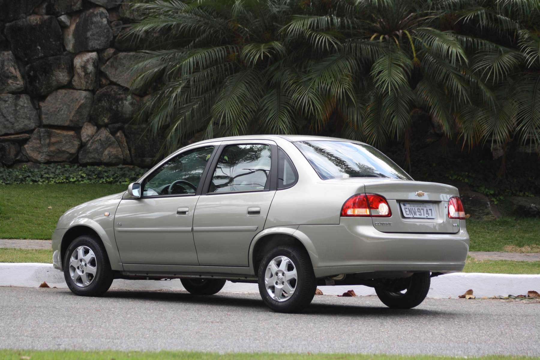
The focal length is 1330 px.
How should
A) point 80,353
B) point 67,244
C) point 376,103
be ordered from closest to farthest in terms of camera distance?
point 80,353 < point 67,244 < point 376,103

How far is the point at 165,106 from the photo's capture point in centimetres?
3009

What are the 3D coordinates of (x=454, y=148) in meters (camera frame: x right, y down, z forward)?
(4.87, -0.83, 35.09)

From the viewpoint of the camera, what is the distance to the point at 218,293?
15.6 metres

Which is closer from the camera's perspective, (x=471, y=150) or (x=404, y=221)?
(x=404, y=221)

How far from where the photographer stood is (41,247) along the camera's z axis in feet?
68.2

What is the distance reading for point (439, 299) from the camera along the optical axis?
14.6 meters

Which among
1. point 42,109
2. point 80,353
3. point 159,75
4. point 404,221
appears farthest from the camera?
point 42,109

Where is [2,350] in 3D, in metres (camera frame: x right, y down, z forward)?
(-1.53, 0.98, 7.63)

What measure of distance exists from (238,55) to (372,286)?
18931mm

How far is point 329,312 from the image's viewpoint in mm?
11672

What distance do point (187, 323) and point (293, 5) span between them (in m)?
19.7

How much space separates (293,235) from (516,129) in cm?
1775

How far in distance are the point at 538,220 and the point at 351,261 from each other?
20.0 meters

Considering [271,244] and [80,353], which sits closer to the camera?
[80,353]

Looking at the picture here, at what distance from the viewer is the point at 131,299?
13.5 metres

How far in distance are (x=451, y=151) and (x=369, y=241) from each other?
81.0 ft

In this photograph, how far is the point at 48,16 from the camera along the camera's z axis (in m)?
39.1

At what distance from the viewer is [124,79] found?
38.6 metres

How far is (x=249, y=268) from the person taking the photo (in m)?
11.7

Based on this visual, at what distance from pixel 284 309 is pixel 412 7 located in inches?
787

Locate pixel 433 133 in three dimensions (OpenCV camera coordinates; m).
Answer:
(4.48, -1.26, 36.34)

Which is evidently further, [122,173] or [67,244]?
[122,173]
